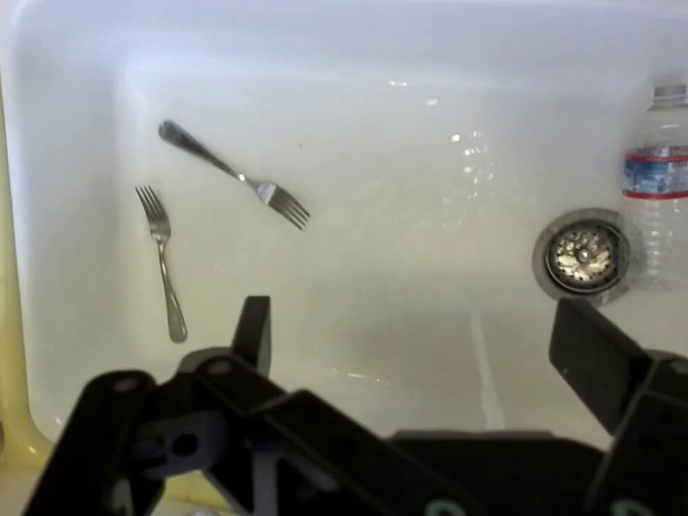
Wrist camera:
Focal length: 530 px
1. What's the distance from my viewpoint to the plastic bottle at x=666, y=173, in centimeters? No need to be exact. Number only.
51
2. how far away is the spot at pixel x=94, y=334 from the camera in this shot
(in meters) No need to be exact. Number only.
0.63
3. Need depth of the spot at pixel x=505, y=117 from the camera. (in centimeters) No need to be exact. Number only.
56
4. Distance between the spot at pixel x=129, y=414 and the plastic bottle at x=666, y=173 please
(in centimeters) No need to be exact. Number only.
54
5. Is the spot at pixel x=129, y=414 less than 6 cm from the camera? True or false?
False.
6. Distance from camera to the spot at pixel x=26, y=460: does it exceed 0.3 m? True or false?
True.
